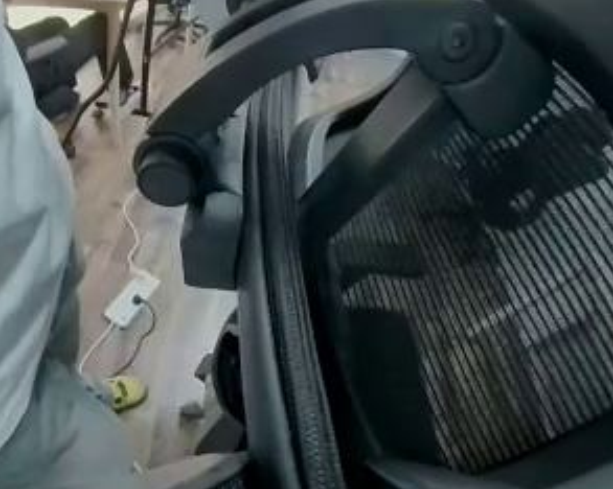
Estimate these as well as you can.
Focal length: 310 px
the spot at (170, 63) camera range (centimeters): 208.9
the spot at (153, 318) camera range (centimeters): 100.3
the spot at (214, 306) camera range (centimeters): 110.8
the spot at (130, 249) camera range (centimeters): 113.3
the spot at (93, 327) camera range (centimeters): 91.7
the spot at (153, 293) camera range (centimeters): 105.8
